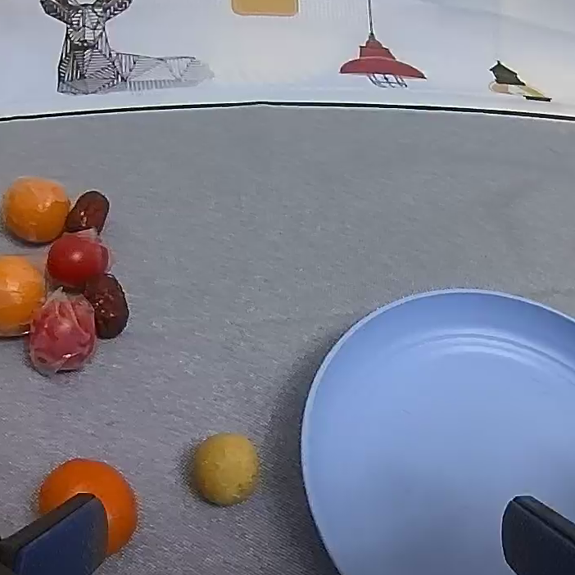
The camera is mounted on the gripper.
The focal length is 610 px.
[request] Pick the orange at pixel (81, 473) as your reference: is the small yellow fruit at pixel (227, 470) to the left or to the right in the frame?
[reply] right
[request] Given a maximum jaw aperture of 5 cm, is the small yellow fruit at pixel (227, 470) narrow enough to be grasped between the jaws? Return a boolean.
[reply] True
